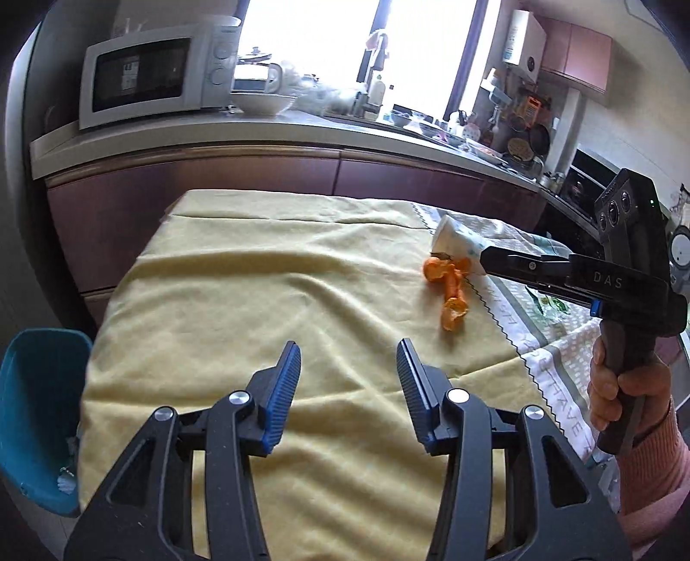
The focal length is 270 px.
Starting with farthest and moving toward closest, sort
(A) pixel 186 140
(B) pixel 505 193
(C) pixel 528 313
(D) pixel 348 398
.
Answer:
1. (B) pixel 505 193
2. (A) pixel 186 140
3. (C) pixel 528 313
4. (D) pixel 348 398

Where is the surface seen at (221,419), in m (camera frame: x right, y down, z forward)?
(-0.038, 0.042, 0.065)

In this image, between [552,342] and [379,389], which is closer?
[379,389]

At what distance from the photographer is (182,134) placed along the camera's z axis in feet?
1.243

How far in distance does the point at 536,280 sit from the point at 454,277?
12.1cm

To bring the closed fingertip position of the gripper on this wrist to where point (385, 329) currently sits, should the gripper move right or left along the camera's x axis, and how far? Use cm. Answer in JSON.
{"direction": "right", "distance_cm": 3.1}

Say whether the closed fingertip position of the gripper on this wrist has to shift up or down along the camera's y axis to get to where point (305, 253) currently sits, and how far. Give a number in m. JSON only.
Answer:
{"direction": "up", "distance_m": 0.059}

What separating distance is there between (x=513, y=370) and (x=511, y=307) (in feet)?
0.360

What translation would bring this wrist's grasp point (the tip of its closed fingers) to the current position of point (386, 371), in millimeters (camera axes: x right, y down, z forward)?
(28, 32, 53)

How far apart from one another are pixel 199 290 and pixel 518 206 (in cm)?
156.1

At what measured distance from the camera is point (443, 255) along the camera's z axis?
0.324 meters

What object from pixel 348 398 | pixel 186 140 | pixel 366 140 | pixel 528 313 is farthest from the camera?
pixel 366 140

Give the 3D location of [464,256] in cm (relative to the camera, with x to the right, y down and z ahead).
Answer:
(14.1, -2.8, 29.8)

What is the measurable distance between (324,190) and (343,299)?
478mm

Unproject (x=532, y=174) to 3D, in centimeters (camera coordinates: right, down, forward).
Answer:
(134.6, -76.3, 147.6)

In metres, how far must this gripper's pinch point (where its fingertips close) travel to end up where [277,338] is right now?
0.073

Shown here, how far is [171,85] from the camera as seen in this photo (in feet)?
1.348

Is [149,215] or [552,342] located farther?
[149,215]

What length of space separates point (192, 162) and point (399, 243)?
43.1 centimetres

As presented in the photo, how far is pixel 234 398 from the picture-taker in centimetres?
7.5

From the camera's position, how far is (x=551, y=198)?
3.890ft

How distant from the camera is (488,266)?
0.171m

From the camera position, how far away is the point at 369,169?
0.655 m

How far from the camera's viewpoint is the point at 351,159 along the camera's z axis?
0.613m

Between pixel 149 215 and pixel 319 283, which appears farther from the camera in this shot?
pixel 149 215

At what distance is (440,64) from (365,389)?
181.9 centimetres

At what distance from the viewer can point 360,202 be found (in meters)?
0.398
